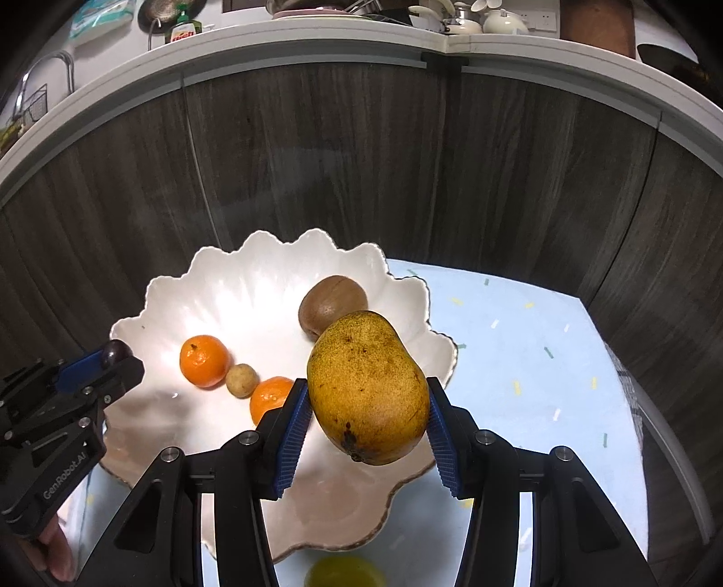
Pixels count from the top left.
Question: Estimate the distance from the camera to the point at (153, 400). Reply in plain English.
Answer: It's roughly 7.2 inches from the lens.

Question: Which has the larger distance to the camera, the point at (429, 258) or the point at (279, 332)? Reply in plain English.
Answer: The point at (429, 258) lies farther out.

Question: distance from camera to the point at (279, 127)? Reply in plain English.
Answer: It's about 13.0 inches away.

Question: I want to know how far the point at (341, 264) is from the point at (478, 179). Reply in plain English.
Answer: About 13.3 inches apart.

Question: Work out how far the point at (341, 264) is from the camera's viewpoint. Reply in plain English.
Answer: It's 10.2 inches away.

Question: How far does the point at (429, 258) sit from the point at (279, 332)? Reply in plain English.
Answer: About 19.5 inches apart.

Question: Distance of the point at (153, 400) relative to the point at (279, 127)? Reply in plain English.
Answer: Around 15.1 inches, point to point.

